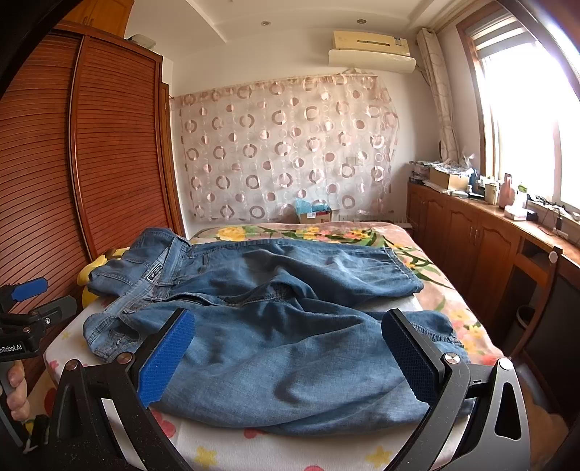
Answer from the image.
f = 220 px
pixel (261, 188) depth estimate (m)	2.222
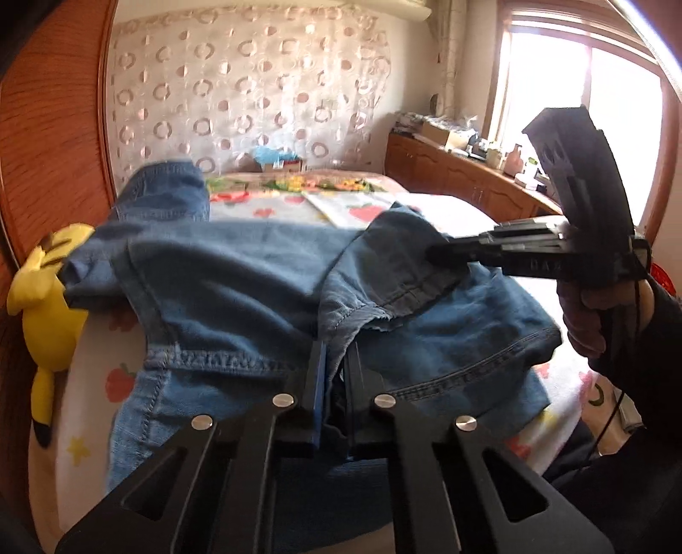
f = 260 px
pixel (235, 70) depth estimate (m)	1.340
